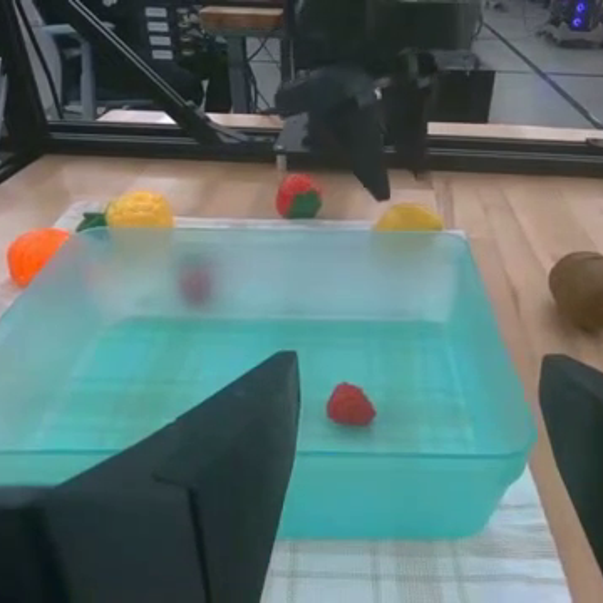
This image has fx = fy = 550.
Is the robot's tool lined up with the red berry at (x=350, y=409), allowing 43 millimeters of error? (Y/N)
N.
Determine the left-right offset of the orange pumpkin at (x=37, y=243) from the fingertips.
Left: 247 millimeters.
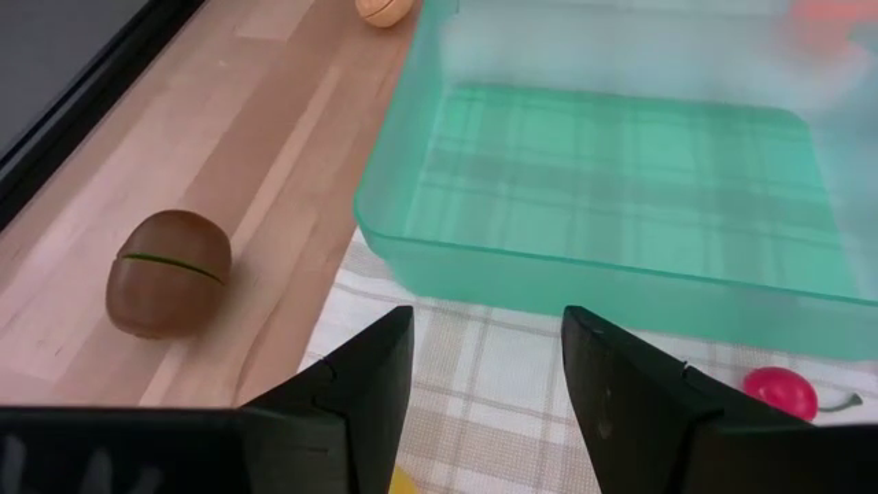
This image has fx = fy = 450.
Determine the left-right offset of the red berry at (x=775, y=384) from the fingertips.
Right: 137 millimeters.
